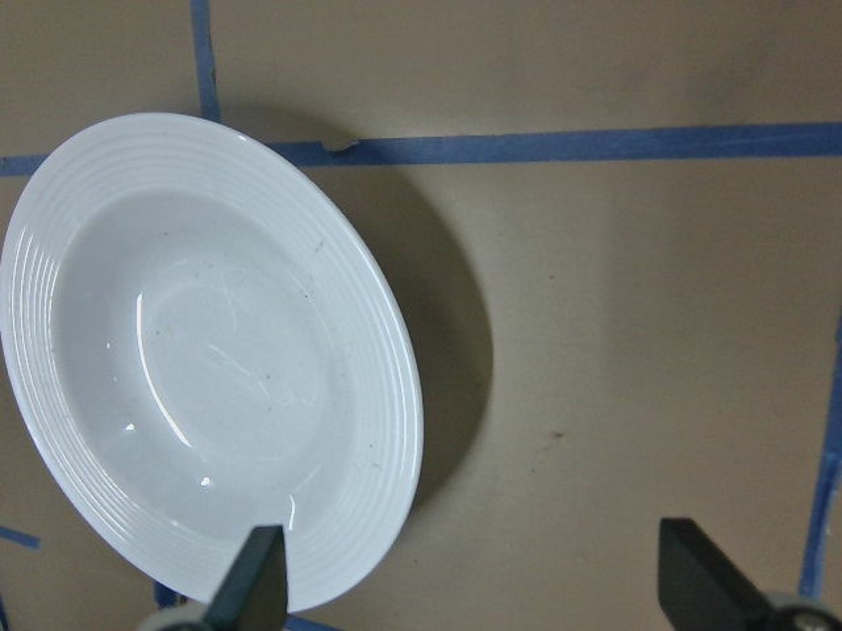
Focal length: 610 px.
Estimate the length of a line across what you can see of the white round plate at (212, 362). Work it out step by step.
Real size ≈ 21.8 cm
Edges: (77, 136), (344, 590)
Size in the image = √((344 - 77)² + (590 - 136)²) = 527 px
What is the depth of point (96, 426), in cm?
30.5
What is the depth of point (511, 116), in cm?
21.5
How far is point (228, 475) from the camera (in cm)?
29.9
